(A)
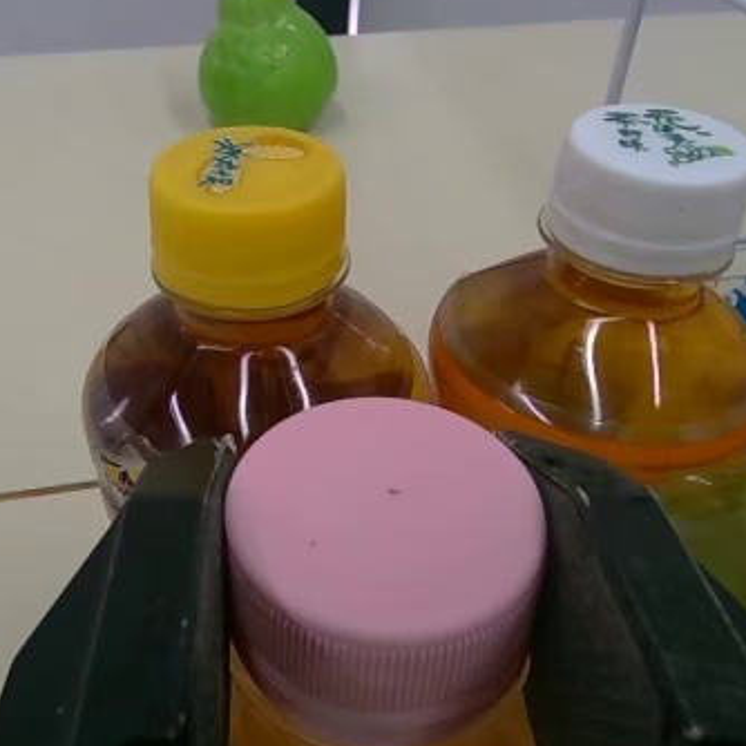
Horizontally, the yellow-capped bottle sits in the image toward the left.
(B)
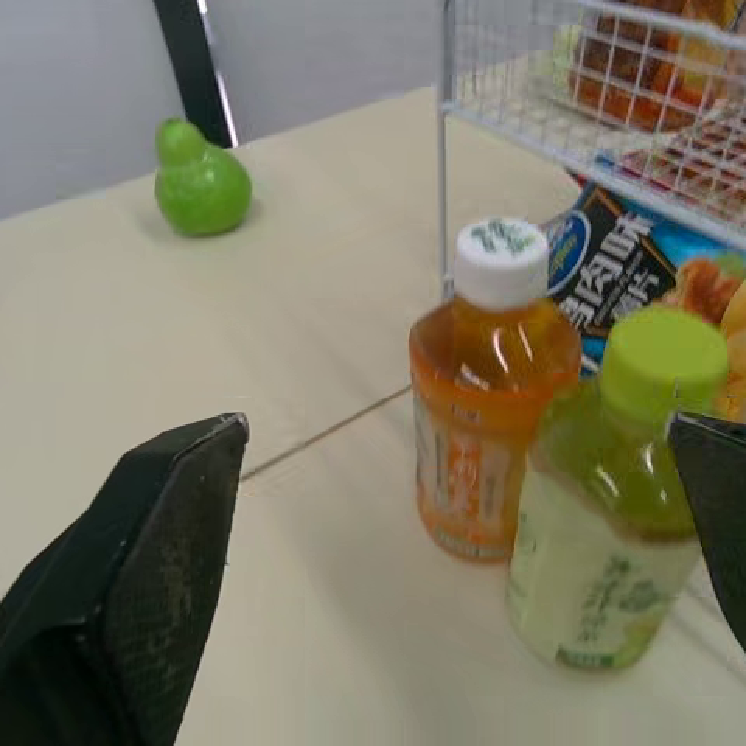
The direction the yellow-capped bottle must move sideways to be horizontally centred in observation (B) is left.
